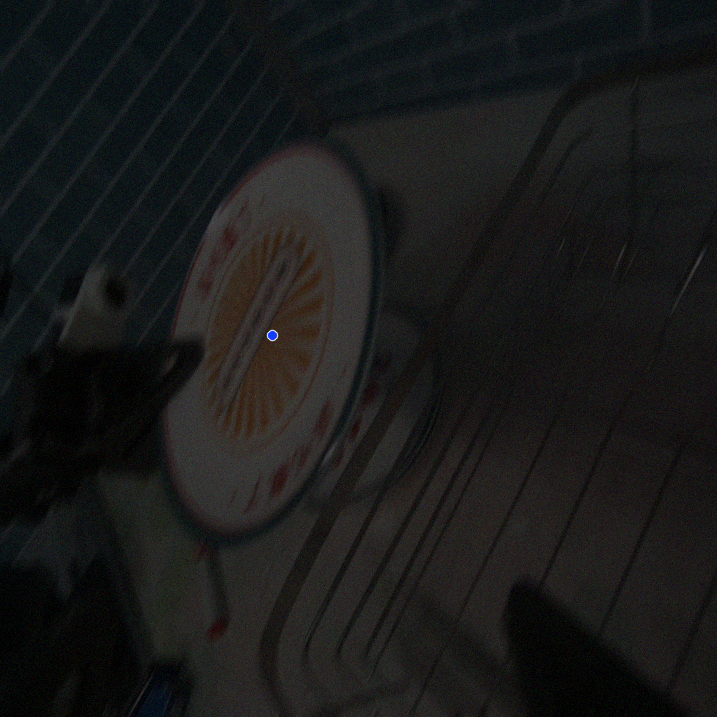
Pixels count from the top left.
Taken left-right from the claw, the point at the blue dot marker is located 1.1 cm to the left.
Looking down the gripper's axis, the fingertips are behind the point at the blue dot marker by 11.0 cm.
